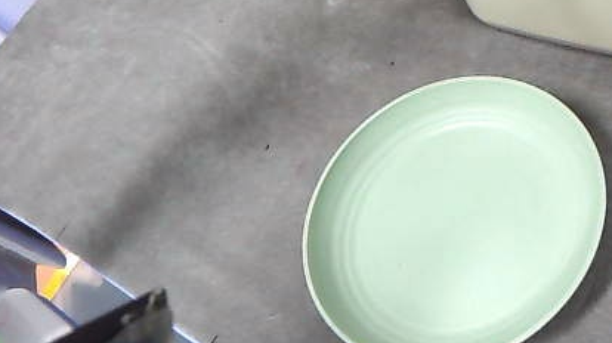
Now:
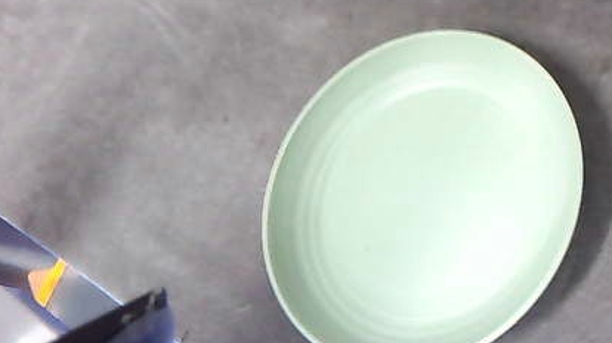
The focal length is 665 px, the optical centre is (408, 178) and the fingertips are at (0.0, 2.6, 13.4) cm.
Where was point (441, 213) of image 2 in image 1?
[471, 235]
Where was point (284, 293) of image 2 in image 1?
[321, 300]
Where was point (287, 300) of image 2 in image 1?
[324, 307]
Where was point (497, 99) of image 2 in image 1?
[528, 139]
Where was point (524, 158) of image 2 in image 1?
[550, 191]
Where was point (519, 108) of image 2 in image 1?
[547, 147]
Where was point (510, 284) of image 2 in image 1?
[533, 299]
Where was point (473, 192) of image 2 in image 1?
[502, 218]
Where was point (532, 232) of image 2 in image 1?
[555, 255]
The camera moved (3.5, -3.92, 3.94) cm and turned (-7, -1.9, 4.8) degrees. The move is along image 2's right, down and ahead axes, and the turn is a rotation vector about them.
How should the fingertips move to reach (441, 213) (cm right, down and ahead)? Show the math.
Match in image 1: (471, 235)
Lens distortion: small
With the camera's turn undone = (471, 235) rotated by (7, 1.9, -4.8) degrees = (494, 147)
Parallax in y = 147 - 213 = -66 px
Pixels from centre = 147 - 178 = -31 px
Depth = (focal length · move down - pixels from centre · move ahead) / parallax = (665 · (-3.92) - (-31) · 3.94) / (-66) = (-2606.8 - (-122.14)) / (-66) = -2484.66 / (-66) = 37.6 cm
Right of the camera = (x - centre x) · depth / focal length = (441 - 408) · 37.6 / 665 = 1.9 cm
Down from the camera = (y - centre y) · depth / focal length = (213 - 178) · 37.6 / 665 = 2.0 cm
Offset = (right, down, depth) - fingertips = (1.9, 2.0, 37.6) - (0.0, 2.6, 13.4) = (1.9, -0.6, 24.2) cm
Would closing now pinch that exact spot? no
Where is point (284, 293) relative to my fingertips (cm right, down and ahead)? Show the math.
Match in image 1: (321, 300)
Lens distortion: small
With the camera's turn undone = (321, 300) rotated by (7, 1.9, -4.8) degrees = (351, 223)
Parallax in y = 223 - 293 = -70 px
Pixels from centre = 223 - 178 = 45 px
Depth = (focal length · move down - pixels from centre · move ahead) / parallax = (665 · (-3.92) - 45 · 3.94) / (-70) = (-2606.8 - 177.3) / (-70) = -2784.1 / (-70) = 39.8 cm
Right of the camera = (x - centre x) · depth / focal length = (284 - 408) · 39.8 / 665 = -7.4 cm
Down from the camera = (y - centre y) · depth / focal length = (293 - 178) · 39.8 / 665 = 6.9 cm
Offset = (right, down, depth) - fingertips = (-7.4, 6.9, 39.8) - (0.0, 2.6, 13.4) = (-7.4, 4.3, 26.4) cm
Would closing now pinch that exact spot? no
